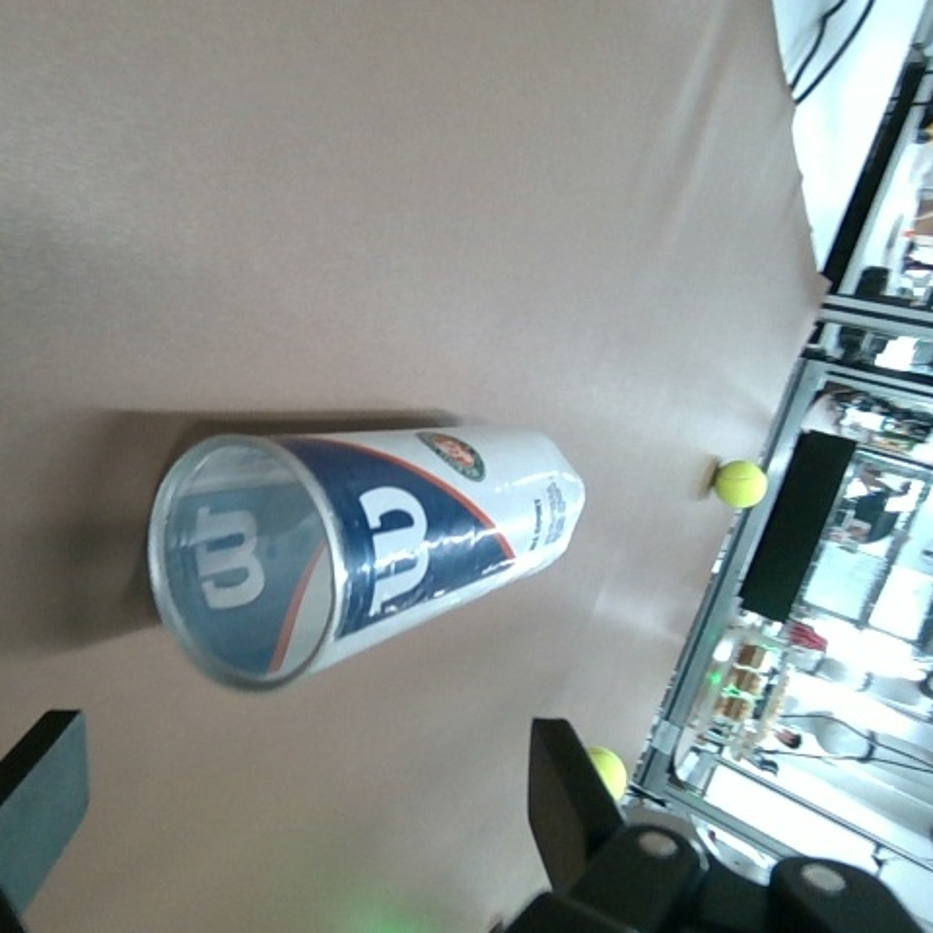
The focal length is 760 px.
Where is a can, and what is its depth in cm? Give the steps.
Pixel: (416, 529)
Endpoints: (363, 431), (370, 645)
Size in pixels = √((370 - 363)² + (645 - 431)²) = 214 px
Real size ≈ 7.1 cm
Depth = focal length × real size / size in pixels = 760 × 7.1 / 214 = 25.2 cm
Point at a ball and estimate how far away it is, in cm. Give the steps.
Pixel: (741, 484)
Endpoints: (723, 466), (759, 501)
Size in pixels = √((759 - 723)² + (501 - 466)²) = 50 px
Real size ≈ 7.0 cm
Depth = focal length × real size / size in pixels = 760 × 7.0 / 50 = 106.4 cm
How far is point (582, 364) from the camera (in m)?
0.505
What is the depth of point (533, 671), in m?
0.653
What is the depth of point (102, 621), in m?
0.237
